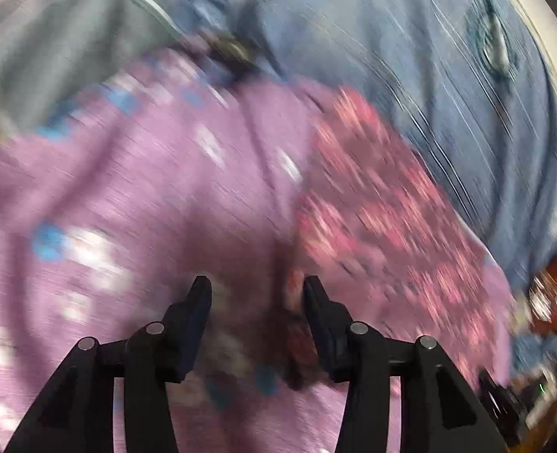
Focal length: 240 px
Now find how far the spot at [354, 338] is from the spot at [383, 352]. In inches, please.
0.5 inches.
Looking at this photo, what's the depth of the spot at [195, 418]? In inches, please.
3.7 inches.
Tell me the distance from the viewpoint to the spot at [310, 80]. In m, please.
0.267 meters.
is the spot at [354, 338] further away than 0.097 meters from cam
No.
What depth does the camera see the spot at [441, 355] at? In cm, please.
6.1 centimeters.
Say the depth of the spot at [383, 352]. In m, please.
0.066 meters.
